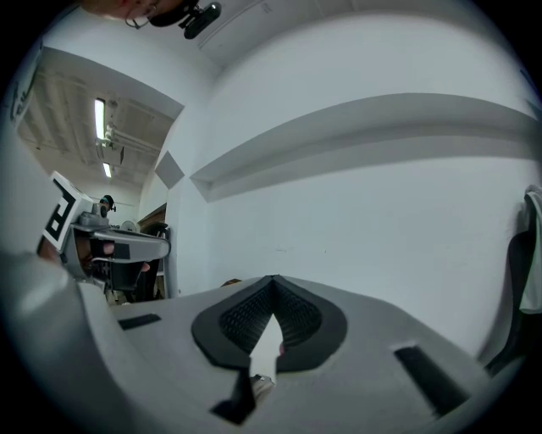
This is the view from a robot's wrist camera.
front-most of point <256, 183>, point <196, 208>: point <256, 183>
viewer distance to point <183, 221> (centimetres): 70.2
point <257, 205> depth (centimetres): 61.2
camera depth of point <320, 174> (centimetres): 46.9
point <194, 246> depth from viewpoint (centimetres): 73.7
